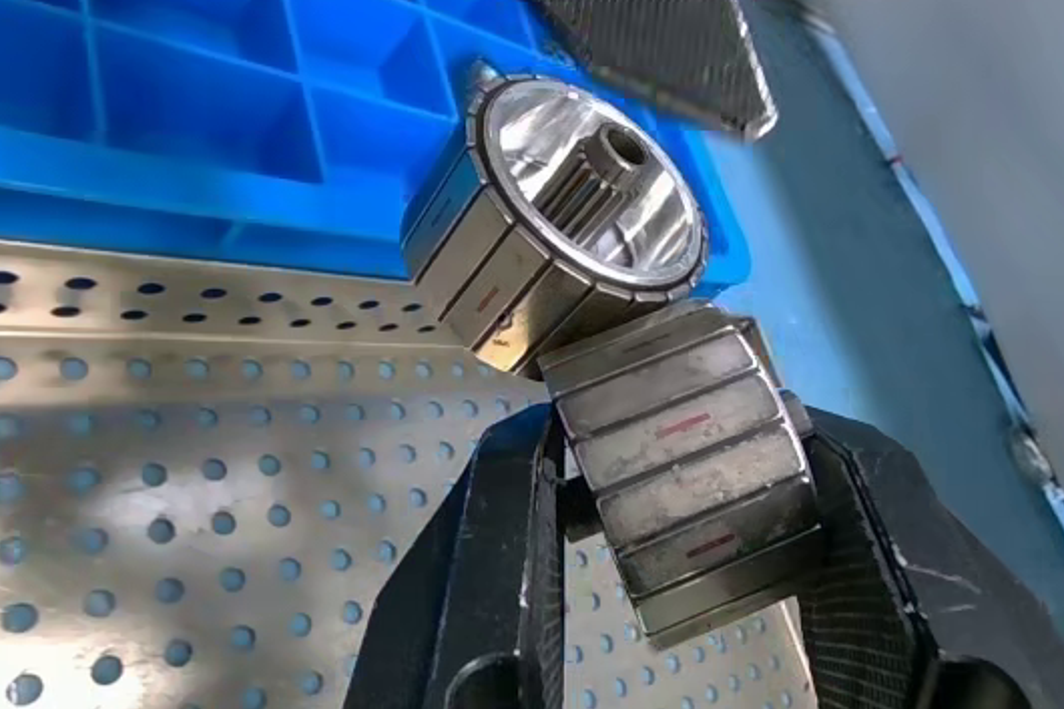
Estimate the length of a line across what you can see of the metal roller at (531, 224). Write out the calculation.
True span ≈ 3.2 cm
Edges: (438, 178), (681, 298)
Span in the image = sqrt((681 - 438)^2 + (298 - 178)^2) = 271 px
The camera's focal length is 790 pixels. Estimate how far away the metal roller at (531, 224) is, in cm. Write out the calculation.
Distance from the camera = focal length * true span / span in the image = 790 * 3.2 / 271 = 9.3 cm
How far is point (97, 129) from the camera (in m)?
0.173
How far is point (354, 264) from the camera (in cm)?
21.3
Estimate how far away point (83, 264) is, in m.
0.170
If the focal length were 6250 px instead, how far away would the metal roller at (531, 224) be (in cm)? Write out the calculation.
Distance from the camera = focal length * true span / span in the image = 6250 * 3.2 / 271 = 73.8 cm
